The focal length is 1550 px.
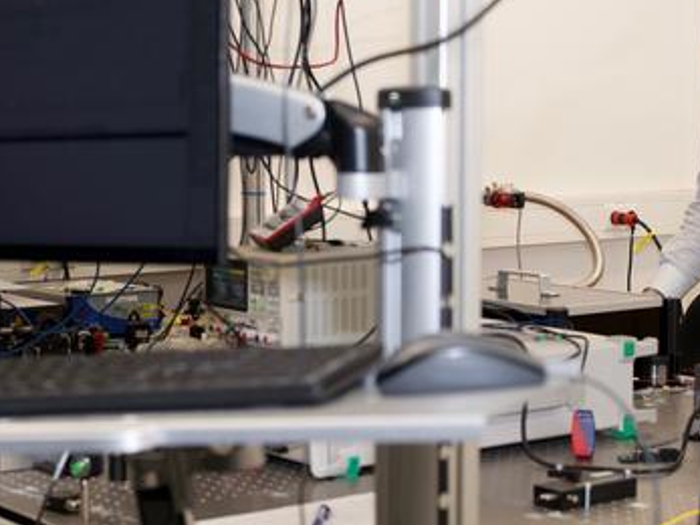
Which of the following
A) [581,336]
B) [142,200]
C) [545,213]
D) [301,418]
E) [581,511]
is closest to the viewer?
[301,418]

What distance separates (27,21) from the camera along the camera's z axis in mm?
1247

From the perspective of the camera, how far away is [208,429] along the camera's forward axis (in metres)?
0.88

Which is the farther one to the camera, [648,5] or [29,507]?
[648,5]

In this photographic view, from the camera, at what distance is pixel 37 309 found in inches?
103

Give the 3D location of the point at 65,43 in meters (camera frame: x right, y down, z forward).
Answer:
(-0.23, -0.17, 1.22)

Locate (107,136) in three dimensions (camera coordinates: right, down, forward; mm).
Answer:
(-192, -100, 1216)

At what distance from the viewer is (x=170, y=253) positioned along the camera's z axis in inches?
47.1

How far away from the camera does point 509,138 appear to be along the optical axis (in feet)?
15.2

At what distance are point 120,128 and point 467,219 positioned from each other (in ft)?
0.92

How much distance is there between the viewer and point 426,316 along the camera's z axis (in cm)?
116

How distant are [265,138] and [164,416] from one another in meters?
0.32

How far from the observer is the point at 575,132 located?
4782 mm

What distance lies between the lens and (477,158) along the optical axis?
3.97ft

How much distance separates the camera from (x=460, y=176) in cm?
120

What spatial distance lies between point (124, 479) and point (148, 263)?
2.60ft

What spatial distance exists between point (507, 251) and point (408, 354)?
3612 millimetres

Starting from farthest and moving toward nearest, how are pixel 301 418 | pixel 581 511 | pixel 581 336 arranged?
pixel 581 336 > pixel 581 511 > pixel 301 418

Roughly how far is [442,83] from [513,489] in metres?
0.80

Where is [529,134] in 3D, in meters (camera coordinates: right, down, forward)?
(0.54, -0.38, 4.66)

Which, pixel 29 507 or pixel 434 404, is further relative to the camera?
pixel 29 507

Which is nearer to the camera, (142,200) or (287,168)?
(142,200)

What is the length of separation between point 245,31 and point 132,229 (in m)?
1.38
